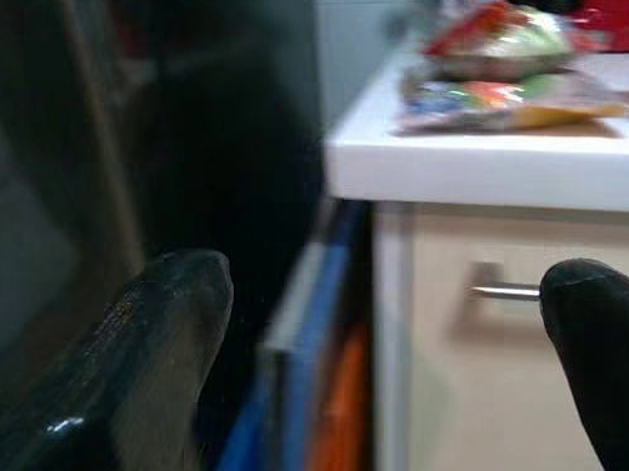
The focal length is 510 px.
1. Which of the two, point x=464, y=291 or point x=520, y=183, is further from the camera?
Point x=464, y=291.
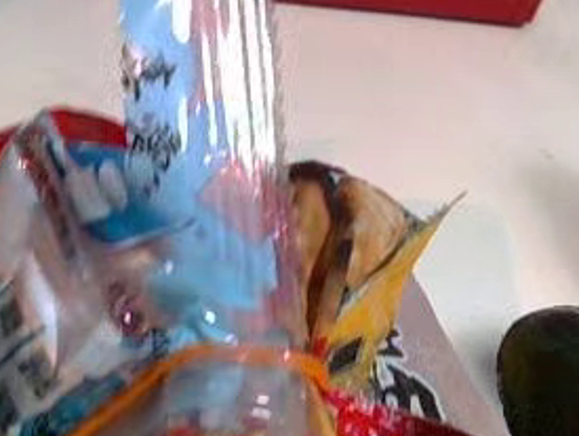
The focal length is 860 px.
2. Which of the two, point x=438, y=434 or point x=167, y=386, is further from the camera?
Point x=438, y=434.
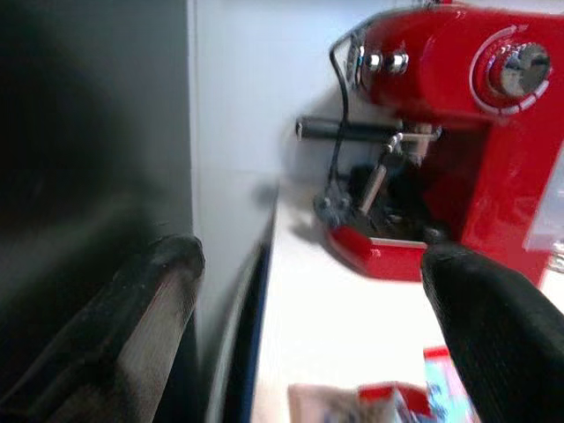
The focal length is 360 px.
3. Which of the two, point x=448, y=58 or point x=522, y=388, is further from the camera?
Point x=448, y=58.
